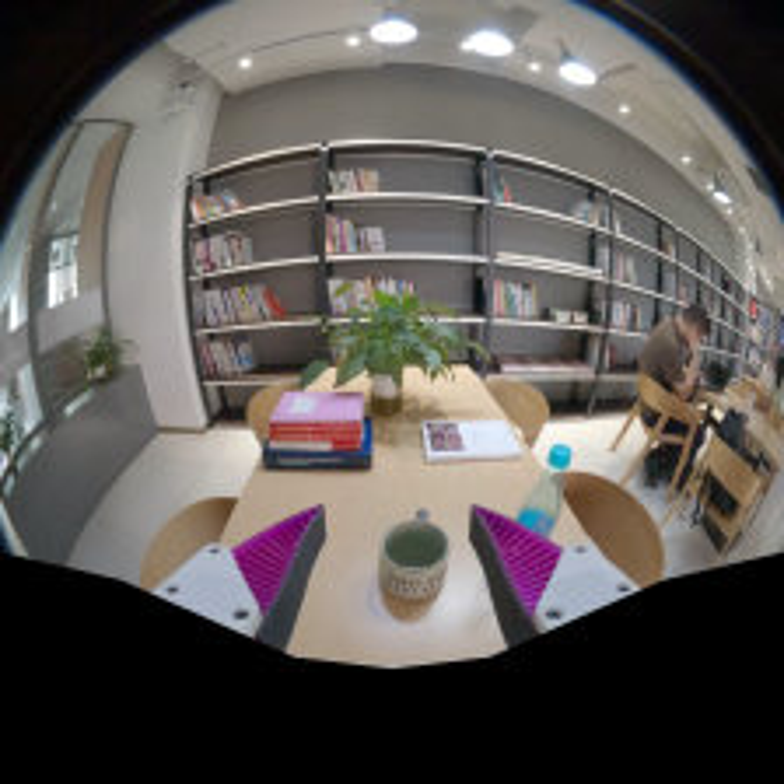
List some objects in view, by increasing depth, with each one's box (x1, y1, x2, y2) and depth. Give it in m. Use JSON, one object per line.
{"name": "plastic water bottle", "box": [518, 444, 570, 539], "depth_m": 0.349}
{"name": "green ceramic mug", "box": [378, 511, 448, 598], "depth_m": 0.434}
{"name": "wooden chair", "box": [564, 472, 665, 588], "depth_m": 0.540}
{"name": "wooden chair", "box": [140, 497, 238, 592], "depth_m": 0.550}
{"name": "dark blue book", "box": [262, 416, 371, 469], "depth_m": 0.648}
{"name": "pink book", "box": [270, 392, 364, 427], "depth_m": 0.692}
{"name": "white book", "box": [424, 420, 522, 462], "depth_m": 0.754}
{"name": "green potted plant", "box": [298, 290, 490, 416], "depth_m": 0.766}
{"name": "wooden chair", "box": [245, 382, 298, 441], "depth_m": 0.970}
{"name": "wooden chair", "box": [486, 378, 550, 448], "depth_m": 1.119}

